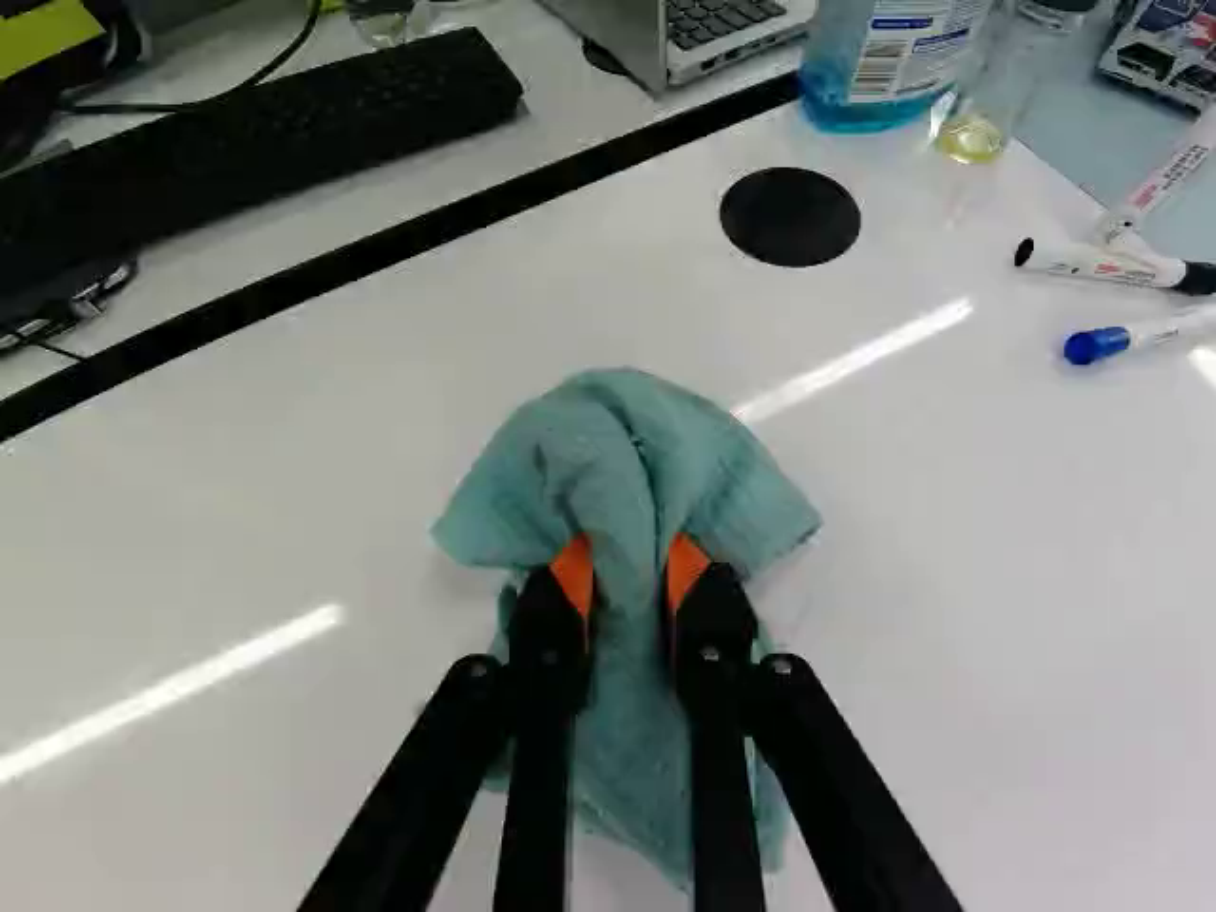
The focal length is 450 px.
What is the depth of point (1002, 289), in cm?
26.9
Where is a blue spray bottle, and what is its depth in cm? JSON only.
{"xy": [890, 57], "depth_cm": 27.6}
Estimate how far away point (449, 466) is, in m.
0.238
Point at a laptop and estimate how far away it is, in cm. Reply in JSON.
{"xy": [694, 29], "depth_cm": 34.1}
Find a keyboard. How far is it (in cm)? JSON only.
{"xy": [247, 162], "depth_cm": 29.1}
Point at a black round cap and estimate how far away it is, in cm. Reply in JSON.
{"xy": [791, 215], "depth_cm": 29.4}
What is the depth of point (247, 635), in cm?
20.9
